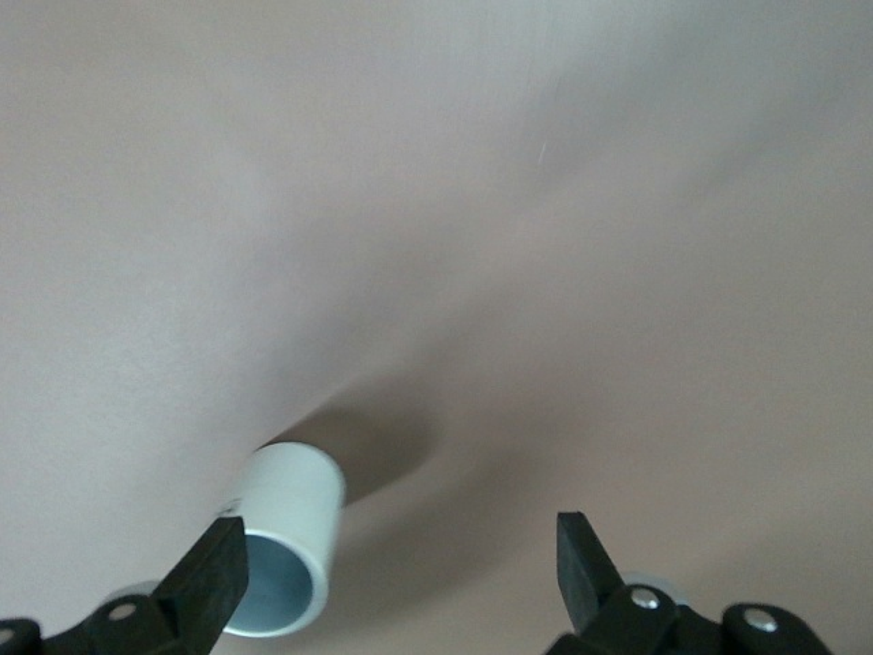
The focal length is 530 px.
displacement to the plain white cup near (289, 551), fingertip origin, gripper axes
A: 2.9 inches right, then 3.2 inches up, then 4.9 inches forward
B: 2.9 inches right, then 3.2 inches down, then 4.9 inches forward
C: 2.9 inches left, then 3.2 inches down, then 4.9 inches forward
D: 2.9 inches left, then 3.2 inches up, then 4.9 inches forward
C
